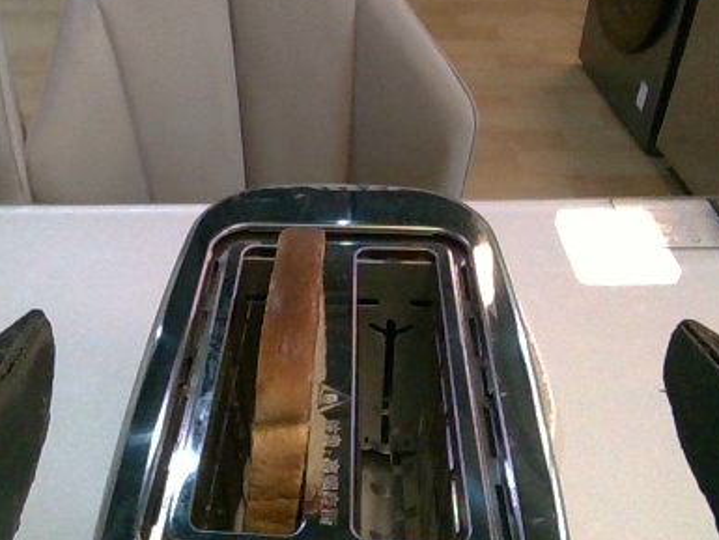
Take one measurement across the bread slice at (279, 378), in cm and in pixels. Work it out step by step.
Real span ≈ 2.0 cm
Edges: (257, 376), (316, 383)
Apparent span = √((316 − 257)² + (383 − 376)²) = 59 px
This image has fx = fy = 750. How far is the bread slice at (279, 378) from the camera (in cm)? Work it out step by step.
Depth = focal length × real span ÷ apparent span = 750 × 2.0 ÷ 59 = 25.4 cm
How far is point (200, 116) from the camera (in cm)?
87.9
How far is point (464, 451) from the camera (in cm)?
26.0
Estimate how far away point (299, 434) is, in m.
0.241
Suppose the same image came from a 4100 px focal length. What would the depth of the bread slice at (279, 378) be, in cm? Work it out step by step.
Depth = focal length × real span ÷ apparent span = 4100 × 2.0 ÷ 59 = 139.0 cm
